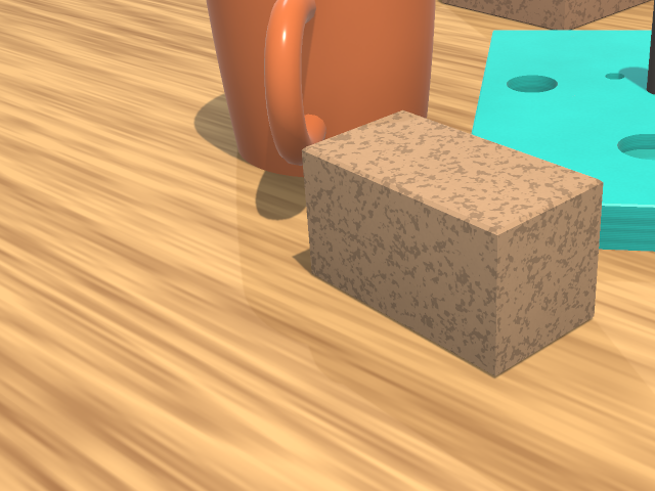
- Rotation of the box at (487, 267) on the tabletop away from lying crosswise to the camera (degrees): 50
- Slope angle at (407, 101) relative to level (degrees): 84
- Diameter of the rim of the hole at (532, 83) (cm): 1.7
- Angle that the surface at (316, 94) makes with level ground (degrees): 85
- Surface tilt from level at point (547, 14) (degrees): 90
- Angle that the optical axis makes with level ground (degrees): 29
